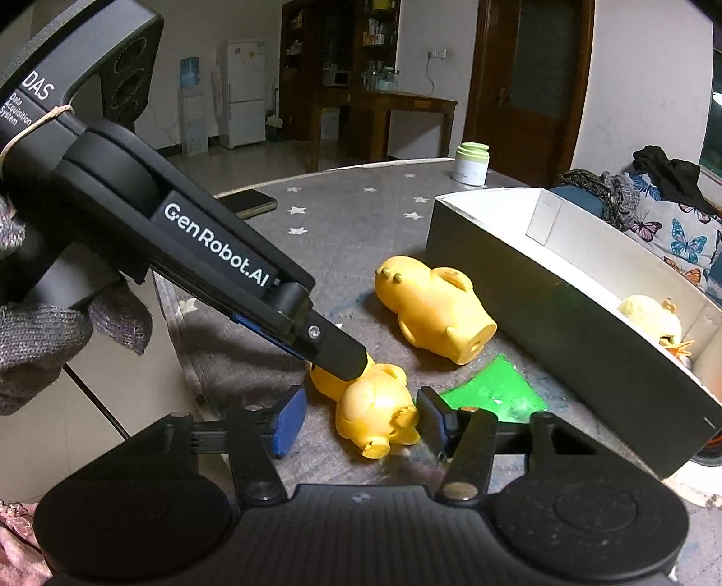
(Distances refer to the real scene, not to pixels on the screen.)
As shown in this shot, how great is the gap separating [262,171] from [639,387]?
3151mm

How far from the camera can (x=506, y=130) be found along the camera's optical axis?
80.74 inches

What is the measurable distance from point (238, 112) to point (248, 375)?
167.15 inches

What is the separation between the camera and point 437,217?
26.4cm

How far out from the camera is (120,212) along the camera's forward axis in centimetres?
6.2

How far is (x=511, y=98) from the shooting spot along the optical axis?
1898 millimetres

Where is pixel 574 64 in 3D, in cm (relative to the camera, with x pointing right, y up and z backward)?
(138.4, 160.1, -137.4)

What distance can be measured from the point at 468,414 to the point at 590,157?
2.171 m

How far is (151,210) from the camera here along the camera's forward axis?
2.74 inches

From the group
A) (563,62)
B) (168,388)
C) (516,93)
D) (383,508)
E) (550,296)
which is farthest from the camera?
(516,93)

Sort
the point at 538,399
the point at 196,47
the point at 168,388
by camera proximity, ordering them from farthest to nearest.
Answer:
the point at 196,47 > the point at 168,388 > the point at 538,399

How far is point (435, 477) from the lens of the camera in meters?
0.155

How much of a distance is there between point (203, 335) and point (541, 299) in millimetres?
237

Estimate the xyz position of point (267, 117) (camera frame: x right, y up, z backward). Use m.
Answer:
(-1.226, 2.577, -3.777)

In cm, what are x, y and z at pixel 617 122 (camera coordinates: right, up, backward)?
(147.1, 108.5, -125.6)

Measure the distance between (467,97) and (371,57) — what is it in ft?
4.210

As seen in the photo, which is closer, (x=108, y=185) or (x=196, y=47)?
(x=108, y=185)

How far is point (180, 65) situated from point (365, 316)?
455.0 centimetres

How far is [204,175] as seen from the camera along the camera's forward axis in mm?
2757

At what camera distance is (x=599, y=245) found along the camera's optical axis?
0.983ft

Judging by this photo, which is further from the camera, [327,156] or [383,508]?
[327,156]

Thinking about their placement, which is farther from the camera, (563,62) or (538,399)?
(563,62)

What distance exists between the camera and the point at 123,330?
0.105m
